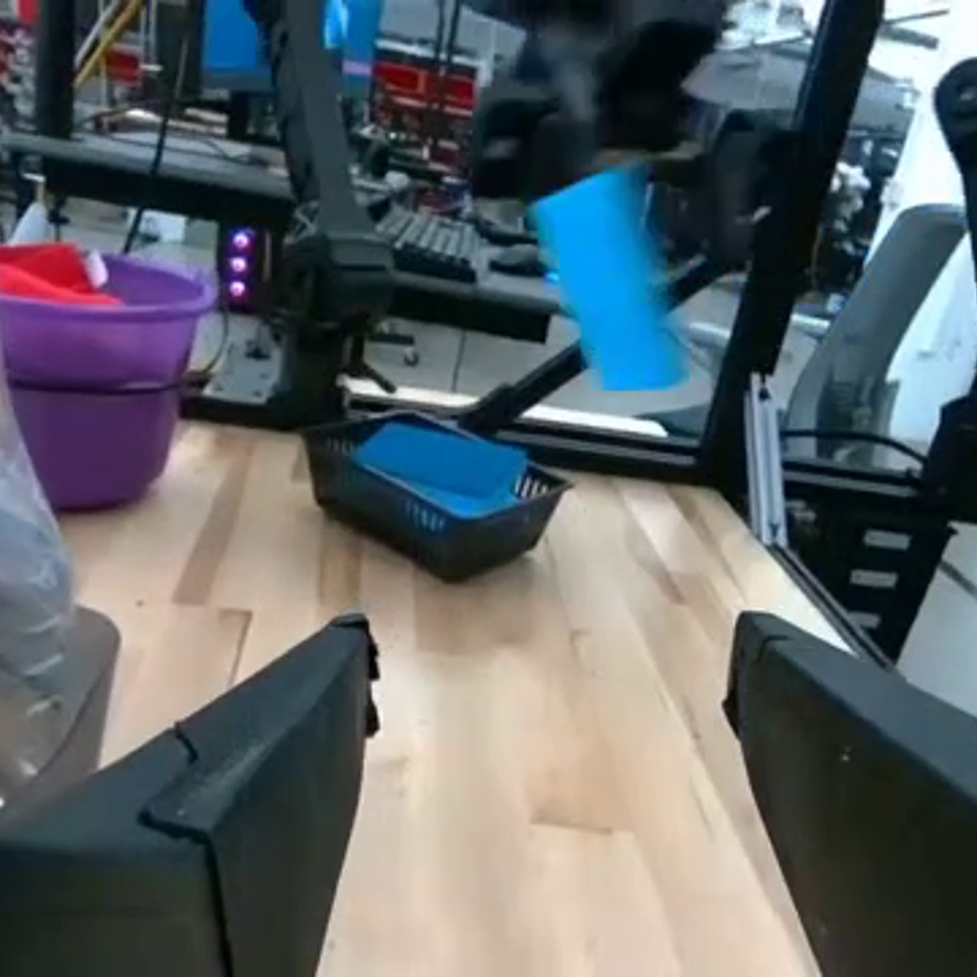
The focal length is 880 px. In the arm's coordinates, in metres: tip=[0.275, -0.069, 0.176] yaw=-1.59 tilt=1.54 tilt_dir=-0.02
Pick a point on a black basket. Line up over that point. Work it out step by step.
Black basket: at (457, 544)
Where the gripper would land: below the image
Offset right in the image ≈ 0.004 m
Offset up in the image ≈ 0.374 m
Image right, in the arm's axes = (cos(yaw), sin(yaw)) = (cos(-1.59), sin(-1.59)) = (-0.019, -1.000)
Image up, in the arm's axes = (-sin(yaw), cos(yaw)) = (1.000, -0.019)
Move = offset right · image right + offset up · image up = 0.004 · (-0.019, -1.000) + 0.374 · (1.000, -0.019) = (0.374, -0.011) m
Target = tip + move = (0.275, -0.069) + (0.374, -0.011) = (0.649, -0.080) m
Distance to move = √(0.374² + (-0.011)²) = 0.374 m
Lined up before moving (within 0.02 m)? 0.374 ≥ 0.02, so no
